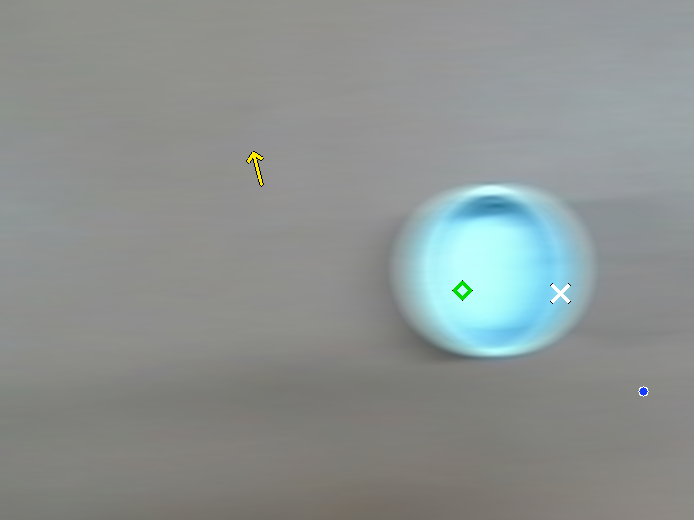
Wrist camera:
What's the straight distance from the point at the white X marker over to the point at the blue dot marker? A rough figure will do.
0.10 m
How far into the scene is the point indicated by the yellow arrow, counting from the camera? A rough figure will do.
0.61 m
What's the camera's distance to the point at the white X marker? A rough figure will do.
0.52 m
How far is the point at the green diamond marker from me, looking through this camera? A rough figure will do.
0.58 m
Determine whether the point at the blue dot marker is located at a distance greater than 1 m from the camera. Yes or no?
No
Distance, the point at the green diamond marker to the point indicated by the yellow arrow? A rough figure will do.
0.15 m
